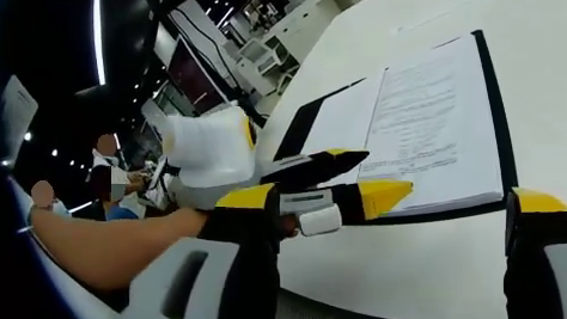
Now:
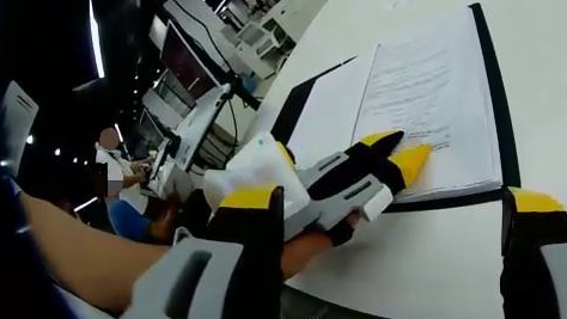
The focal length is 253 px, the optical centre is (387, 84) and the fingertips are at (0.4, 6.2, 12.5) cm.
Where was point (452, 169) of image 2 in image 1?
[457, 183]
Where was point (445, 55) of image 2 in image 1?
[451, 80]
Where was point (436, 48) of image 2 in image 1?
[442, 73]
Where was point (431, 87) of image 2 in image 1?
[437, 109]
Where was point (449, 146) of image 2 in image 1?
[455, 162]
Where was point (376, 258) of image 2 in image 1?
[382, 266]
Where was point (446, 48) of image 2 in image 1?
[452, 73]
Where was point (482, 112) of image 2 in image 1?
[485, 132]
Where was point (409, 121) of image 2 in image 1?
[417, 140]
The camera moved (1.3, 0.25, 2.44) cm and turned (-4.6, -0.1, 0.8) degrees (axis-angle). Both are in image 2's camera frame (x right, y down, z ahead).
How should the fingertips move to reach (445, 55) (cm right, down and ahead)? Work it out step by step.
In image 1: (451, 80)
Lens distortion: small
Without the rotation = (451, 80) rotated by (4.6, 0.1, -0.8) degrees = (452, 59)
Parallax in x = 452 - 445 = 7 px, too small to triangulate
Estimated depth ≈ 33.8 cm
Right of the camera ≈ 7.9 cm
Down from the camera ≈ -3.9 cm
Offset = (right, down, depth) - fingertips = (7.9, -3.9, 33.8) - (0.4, 6.2, 12.5) = (7.5, -10.1, 21.3) cm
Between the fingers? no
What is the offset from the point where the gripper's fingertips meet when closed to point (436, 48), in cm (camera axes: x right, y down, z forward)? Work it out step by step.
In image 1: (442, 73)
Lens distortion: small
Without the rotation = (442, 73) rotated by (4.6, 0.1, -0.8) degrees = (443, 52)
Parallax in x = 443 - 436 = 7 px, too small to triangulate
Estimated depth ≈ 36.1 cm
Right of the camera = (x - centre x) * depth / focal length = (436 - 387) * 36.1 / 253 = 7.0 cm
Down from the camera = (y - centre y) * depth / focal length = (48 - 84) * 36.1 / 253 = -5.1 cm
Offset = (right, down, depth) - fingertips = (7.0, -5.1, 36.1) - (0.4, 6.2, 12.5) = (6.6, -11.3, 23.6) cm
Between the fingers? no
